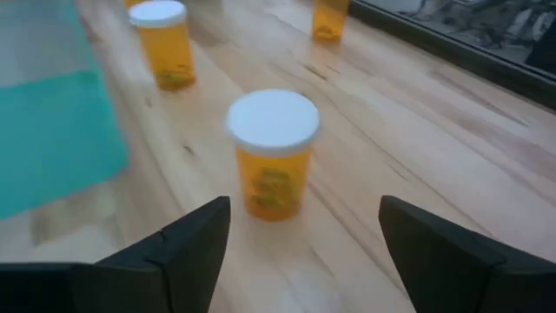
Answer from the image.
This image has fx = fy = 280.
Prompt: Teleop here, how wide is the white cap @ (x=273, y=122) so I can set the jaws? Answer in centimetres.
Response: approx. 4.5 cm

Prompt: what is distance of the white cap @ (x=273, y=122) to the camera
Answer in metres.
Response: approx. 0.137 m

